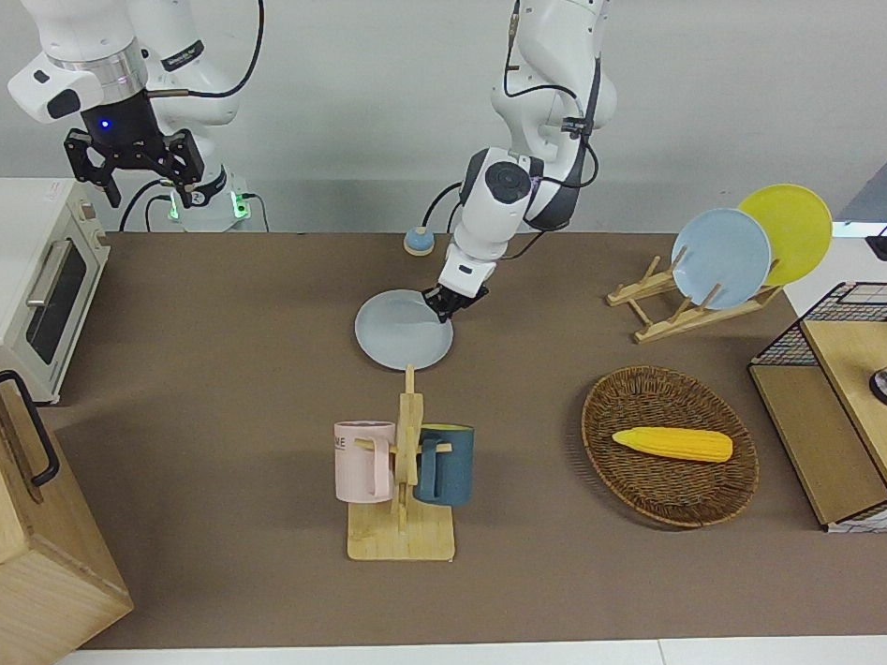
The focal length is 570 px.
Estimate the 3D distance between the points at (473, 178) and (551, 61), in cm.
19.7
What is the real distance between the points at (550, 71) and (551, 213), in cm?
20.8
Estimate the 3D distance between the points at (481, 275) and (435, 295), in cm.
13.1
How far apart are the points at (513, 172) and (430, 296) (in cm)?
27.6
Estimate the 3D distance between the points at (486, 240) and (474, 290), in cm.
8.2
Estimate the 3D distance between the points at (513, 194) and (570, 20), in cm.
26.0
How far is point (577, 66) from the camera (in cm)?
84.0
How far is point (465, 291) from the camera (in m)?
0.908
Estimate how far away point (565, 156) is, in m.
0.891
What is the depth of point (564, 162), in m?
0.894
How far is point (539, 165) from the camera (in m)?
0.902
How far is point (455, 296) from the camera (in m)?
1.024
